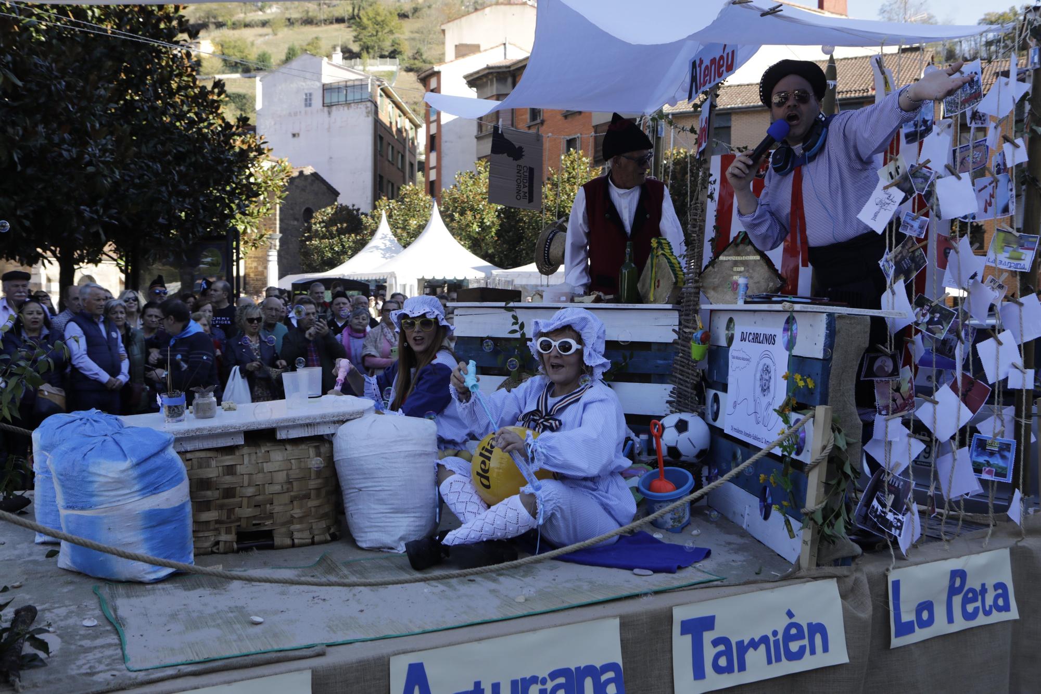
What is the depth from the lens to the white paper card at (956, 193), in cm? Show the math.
Opposite edges: (950, 175), (958, 217)
True size across the line of sight ≈ 17.2 cm
Size in the image = √((958 − 950)² + (217 − 175)²) = 43 px
Focal length ≈ 800 px
Depth = focal length × true size ÷ size in the image = 800 × 17.2 ÷ 43 = 320.0 cm
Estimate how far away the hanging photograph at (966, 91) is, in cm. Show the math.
Opposite edges: (977, 59), (945, 117)
True size across the line of sight ≈ 25.8 cm
Size in the image = √((977 − 945)² + (117 − 59)²) = 66 px
Depth = focal length × true size ÷ size in the image = 800 × 25.8 ÷ 66 = 312.7 cm
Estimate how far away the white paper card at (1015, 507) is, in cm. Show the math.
Opposite edges: (1018, 489), (1016, 523)
True size across the line of sight ≈ 15.3 cm
Size in the image = √((1018 − 1016)² + (523 − 489)²) = 34 px
Depth = focal length × true size ÷ size in the image = 800 × 15.3 ÷ 34 = 360.0 cm
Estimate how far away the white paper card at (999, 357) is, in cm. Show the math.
Opposite edges: (991, 337), (1007, 377)
True size across the line of sight ≈ 18.1 cm
Size in the image = √((1007 − 991)² + (377 − 337)²) = 43 px
Depth = focal length × true size ÷ size in the image = 800 × 18.1 ÷ 43 = 336.7 cm
